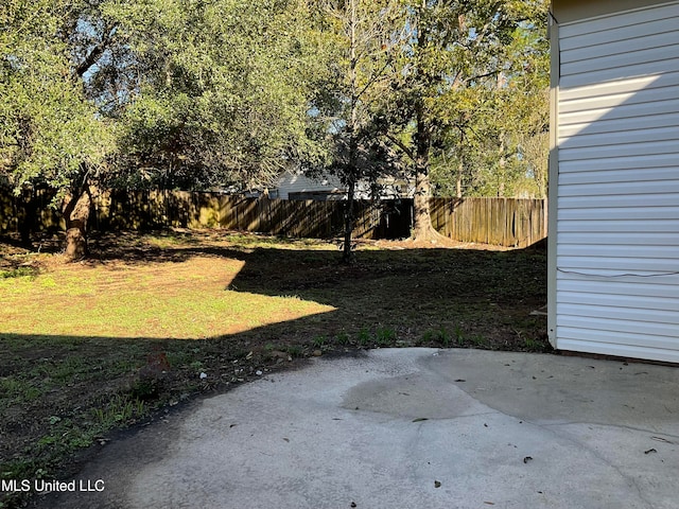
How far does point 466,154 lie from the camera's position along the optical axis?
21.1 m

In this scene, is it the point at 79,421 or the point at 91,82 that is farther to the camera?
the point at 91,82

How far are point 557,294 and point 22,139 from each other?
259 inches

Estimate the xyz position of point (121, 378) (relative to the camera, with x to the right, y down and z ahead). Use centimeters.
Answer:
(-171, 97, 379)

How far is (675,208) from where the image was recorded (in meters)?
3.77

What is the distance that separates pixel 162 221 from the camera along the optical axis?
19516 millimetres

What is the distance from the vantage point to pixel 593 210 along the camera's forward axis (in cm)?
409

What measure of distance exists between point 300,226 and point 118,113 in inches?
453

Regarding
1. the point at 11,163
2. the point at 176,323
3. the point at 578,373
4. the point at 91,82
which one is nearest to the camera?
the point at 578,373

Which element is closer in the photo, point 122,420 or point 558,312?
point 122,420

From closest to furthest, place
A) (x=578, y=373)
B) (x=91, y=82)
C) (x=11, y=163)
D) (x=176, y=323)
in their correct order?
(x=578, y=373), (x=176, y=323), (x=11, y=163), (x=91, y=82)

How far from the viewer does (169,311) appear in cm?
643

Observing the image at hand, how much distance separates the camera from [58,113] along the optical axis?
6.08 m

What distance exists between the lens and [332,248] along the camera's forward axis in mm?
14359

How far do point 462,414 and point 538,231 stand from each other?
40.6 ft

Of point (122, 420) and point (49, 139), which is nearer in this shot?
point (122, 420)

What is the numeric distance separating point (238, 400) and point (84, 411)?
98 cm

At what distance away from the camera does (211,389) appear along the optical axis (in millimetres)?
3584

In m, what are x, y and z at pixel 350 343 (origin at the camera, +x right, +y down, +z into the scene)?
(0.11, 0.87, 4.76)

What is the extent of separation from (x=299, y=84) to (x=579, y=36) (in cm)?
490

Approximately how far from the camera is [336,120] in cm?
966

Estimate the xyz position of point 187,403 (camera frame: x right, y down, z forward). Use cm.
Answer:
(-104, 102, 331)

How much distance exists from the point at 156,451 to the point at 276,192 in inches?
926
